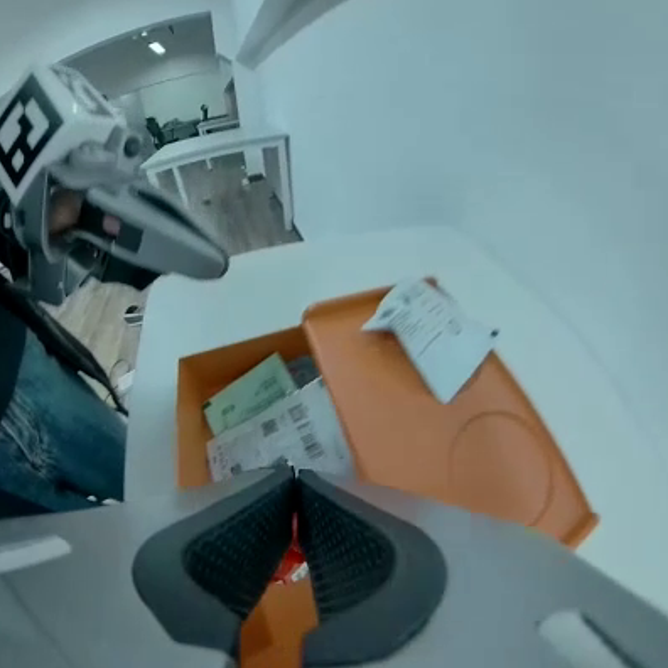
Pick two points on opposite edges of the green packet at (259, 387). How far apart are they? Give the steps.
Physical span ≈ 9.0 cm
Endpoints: (208, 420), (288, 369)
Span in the image = √((288 - 208)² + (420 - 369)²) = 95 px
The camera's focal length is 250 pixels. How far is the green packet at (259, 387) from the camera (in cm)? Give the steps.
Distance = focal length · physical span / span in the image = 250 · 9.0 / 95 = 23.7 cm
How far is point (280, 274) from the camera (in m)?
0.374
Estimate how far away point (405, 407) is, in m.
0.161
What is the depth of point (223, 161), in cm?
354.5
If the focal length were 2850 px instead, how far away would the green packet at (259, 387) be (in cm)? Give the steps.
Distance = focal length · physical span / span in the image = 2850 · 9.0 / 95 = 270.0 cm
